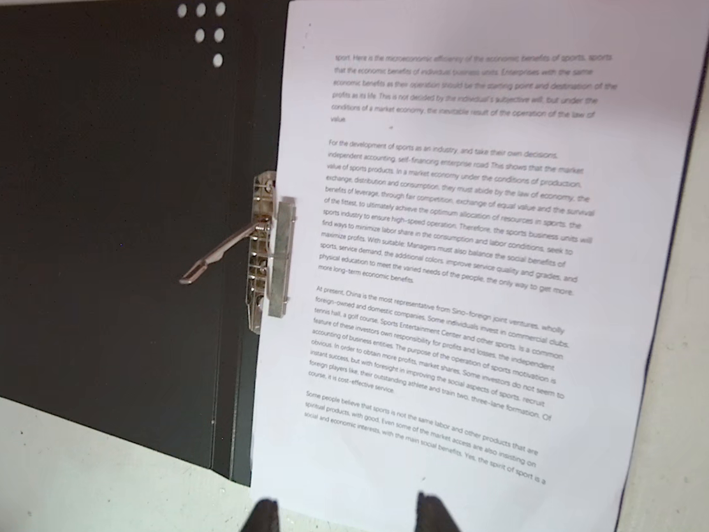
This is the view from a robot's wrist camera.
the metal clip bar @ <270, 247> depth value - 279 mm
depth order the spot at <223, 116> vs the spot at <475, 154> - farther - the spot at <223, 116>
the spot at <27, 62> to the metal clip bar @ <270, 247> dist - 251 mm
